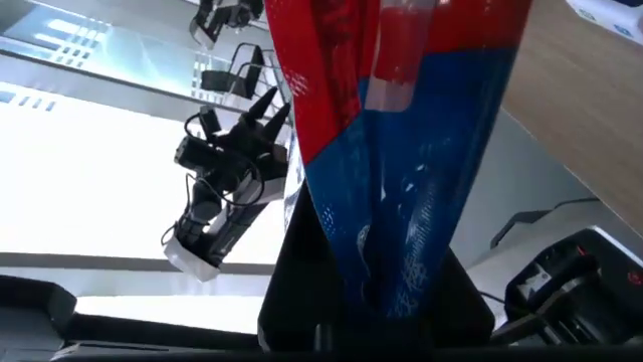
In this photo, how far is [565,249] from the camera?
31.74 inches

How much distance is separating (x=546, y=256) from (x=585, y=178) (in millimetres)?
615

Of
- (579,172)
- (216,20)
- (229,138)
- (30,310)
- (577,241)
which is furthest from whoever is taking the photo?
(216,20)

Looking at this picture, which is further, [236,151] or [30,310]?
[236,151]

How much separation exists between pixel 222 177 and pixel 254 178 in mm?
58

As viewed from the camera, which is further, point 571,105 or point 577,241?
point 577,241

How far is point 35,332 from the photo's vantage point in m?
0.27

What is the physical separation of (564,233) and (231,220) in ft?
2.64

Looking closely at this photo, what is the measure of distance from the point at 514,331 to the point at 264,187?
0.72 m

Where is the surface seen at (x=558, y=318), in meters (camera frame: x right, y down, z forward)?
(0.575, 0.339, 0.795)

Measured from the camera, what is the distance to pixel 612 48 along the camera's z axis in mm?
343

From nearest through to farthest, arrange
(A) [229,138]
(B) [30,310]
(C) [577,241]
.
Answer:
(B) [30,310] < (A) [229,138] < (C) [577,241]

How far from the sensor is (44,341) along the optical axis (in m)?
0.28

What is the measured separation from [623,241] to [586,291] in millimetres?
141

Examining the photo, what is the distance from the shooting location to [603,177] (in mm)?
328

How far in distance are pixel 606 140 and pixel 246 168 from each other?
0.50 metres

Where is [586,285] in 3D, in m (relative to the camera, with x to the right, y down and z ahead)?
(0.619, 0.249, 0.766)

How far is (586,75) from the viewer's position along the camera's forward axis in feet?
1.18

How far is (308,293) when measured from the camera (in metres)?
0.07

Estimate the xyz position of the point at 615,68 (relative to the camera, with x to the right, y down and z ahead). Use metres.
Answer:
(0.302, -0.113, 0.337)

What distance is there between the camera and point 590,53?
359 millimetres

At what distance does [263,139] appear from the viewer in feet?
1.97

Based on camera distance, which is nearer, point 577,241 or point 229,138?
point 229,138
